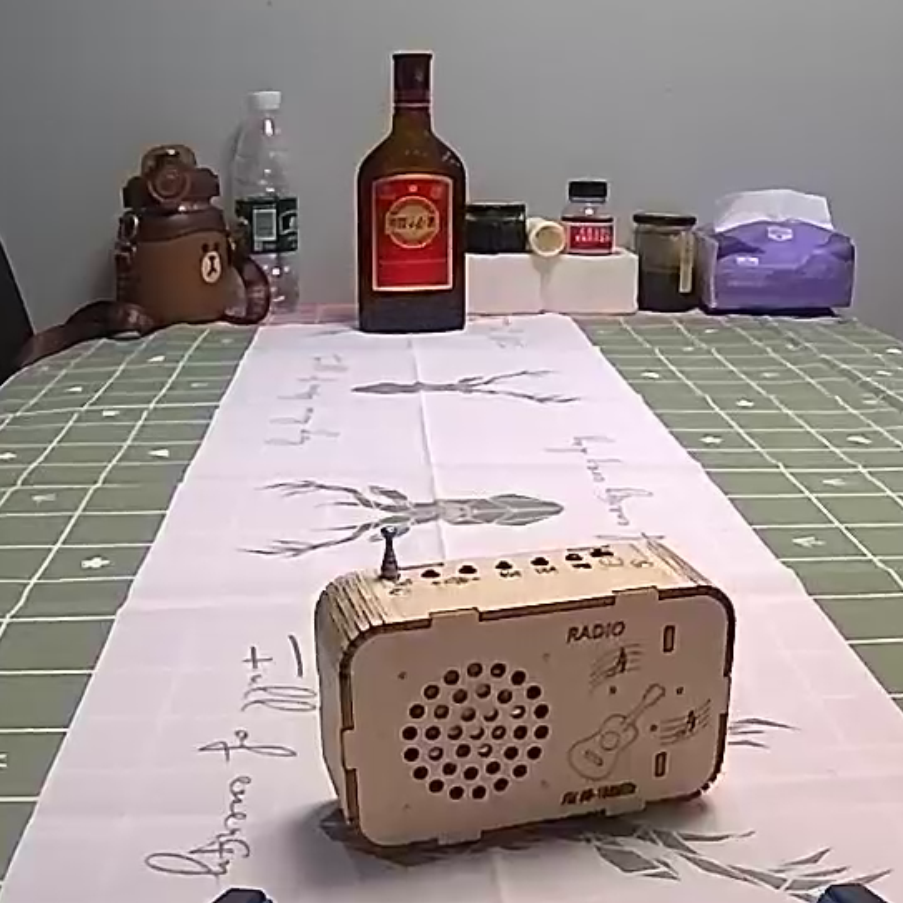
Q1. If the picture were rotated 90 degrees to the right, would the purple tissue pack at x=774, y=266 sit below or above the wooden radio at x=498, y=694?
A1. Below

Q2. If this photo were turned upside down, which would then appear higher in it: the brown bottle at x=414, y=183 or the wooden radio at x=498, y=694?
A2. The wooden radio

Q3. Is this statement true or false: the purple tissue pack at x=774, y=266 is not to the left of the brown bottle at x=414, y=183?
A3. True

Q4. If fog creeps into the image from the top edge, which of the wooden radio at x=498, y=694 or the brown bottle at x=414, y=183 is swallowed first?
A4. The brown bottle

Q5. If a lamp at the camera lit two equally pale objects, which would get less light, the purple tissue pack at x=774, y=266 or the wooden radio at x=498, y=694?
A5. The purple tissue pack

